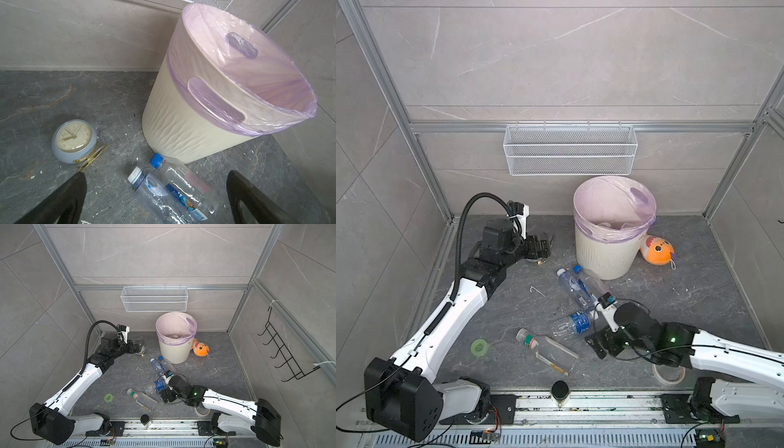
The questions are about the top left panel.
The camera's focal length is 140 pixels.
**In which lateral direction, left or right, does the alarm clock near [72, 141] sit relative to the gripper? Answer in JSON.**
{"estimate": "left"}

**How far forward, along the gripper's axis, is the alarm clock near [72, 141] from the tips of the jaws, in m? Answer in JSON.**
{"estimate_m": 0.172}

